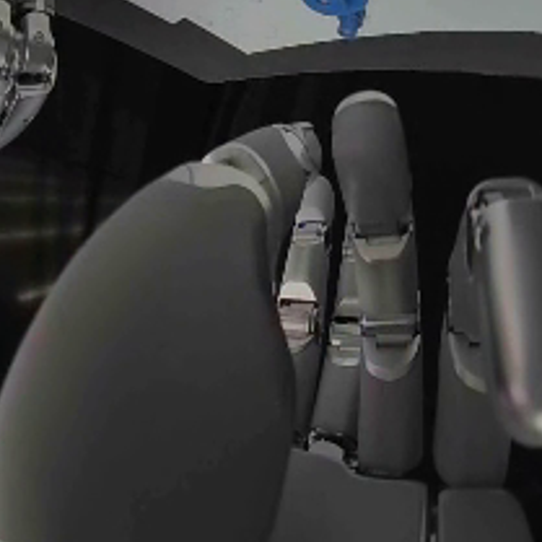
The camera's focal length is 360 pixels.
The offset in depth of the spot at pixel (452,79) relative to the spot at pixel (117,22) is -19.7 centimetres.
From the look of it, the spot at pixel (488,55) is 22.8 centimetres from the camera.
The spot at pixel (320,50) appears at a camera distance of 36.7 centimetres.
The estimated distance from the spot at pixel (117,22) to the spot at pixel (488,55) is 54.1 centimetres.
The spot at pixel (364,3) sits 21.4 centimetres from the camera.
